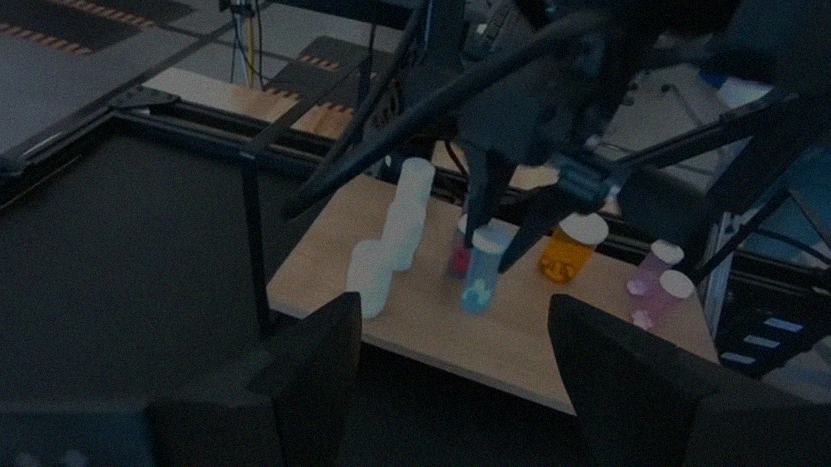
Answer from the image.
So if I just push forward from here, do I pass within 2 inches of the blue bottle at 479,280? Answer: Nope
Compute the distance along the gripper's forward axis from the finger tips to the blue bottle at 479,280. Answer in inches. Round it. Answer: About 7 inches
